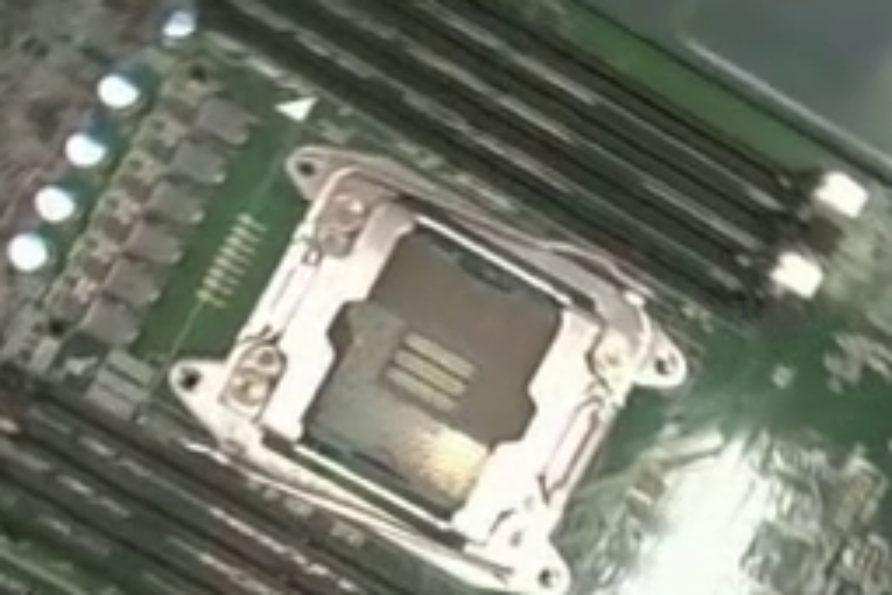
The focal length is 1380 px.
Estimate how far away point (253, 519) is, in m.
0.313
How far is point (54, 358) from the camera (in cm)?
31.4
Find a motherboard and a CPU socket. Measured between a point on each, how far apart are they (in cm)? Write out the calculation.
Motherboard: at (295, 386), depth ≈ 31.2 cm
CPU socket: at (428, 379), depth ≈ 31.5 cm
Difference in the image plane ≈ 3.0 cm
Depth difference = 31.5 - 31.2 = 0.3 cm
Straight-line distance = sqrt(difference in the image plane^2 + depth difference^2) = sqrt(3.0^2 + 0.3^2) = 3.0 cm
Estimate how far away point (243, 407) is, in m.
0.311
